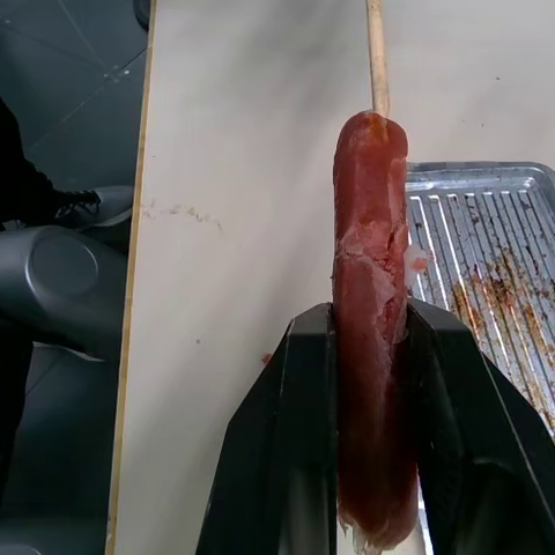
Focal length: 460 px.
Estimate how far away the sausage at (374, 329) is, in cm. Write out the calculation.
True span ≈ 1.2 cm
Endpoints: (337, 331), (405, 329)
Apparent span = √((405 − 337)² + (331 − 329)²) = 68 px
Depth = focal length × true span ÷ apparent span = 460 × 1.2 ÷ 68 = 8.1 cm
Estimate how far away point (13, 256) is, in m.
0.361
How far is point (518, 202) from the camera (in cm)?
29.2
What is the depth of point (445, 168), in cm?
28.9
